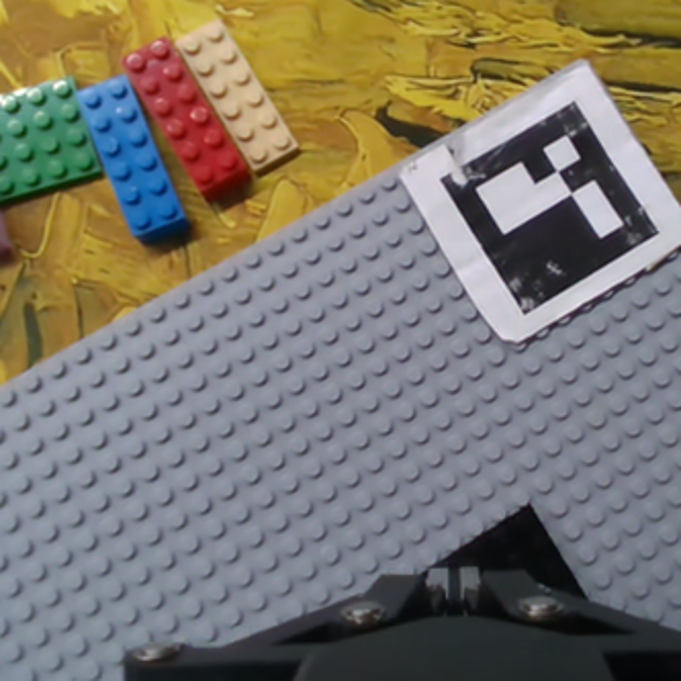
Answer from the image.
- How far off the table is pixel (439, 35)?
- Pixel (439, 35) is 0.0 cm above the table.
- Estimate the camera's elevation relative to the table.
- The camera is 27.5 cm above the table.
